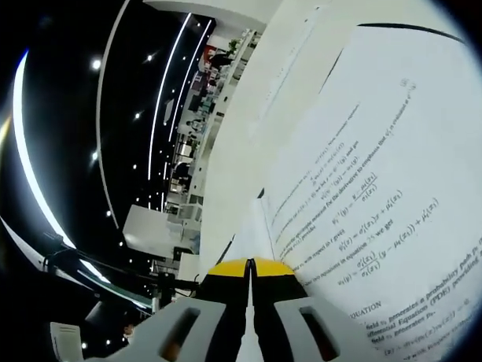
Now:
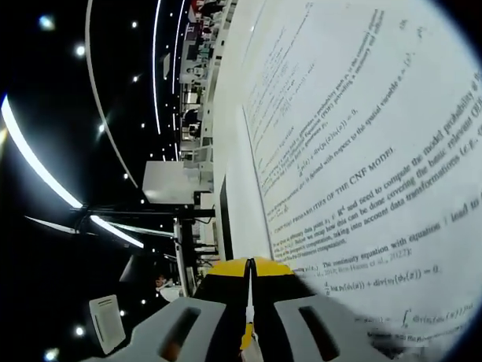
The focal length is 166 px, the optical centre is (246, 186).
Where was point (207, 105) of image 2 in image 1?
[199, 162]
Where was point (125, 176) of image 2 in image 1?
[108, 213]
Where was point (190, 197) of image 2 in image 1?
[170, 252]
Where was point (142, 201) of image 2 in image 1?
[121, 244]
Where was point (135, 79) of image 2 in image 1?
[137, 115]
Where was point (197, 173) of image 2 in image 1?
[180, 229]
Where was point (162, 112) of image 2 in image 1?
[155, 158]
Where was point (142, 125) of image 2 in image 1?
[134, 166]
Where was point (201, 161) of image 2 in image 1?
[186, 218]
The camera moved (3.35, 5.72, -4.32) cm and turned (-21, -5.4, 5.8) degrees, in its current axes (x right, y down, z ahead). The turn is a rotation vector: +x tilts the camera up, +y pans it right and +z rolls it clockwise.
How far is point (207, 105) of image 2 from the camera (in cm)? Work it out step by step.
Match in image 1: (199, 162)
Lens distortion: too large to triangulate
Estimated depth ≈ 229.6 cm
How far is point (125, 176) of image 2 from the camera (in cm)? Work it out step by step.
Match in image 1: (108, 213)
Lens distortion: too large to triangulate
Estimated depth ≈ 328.9 cm
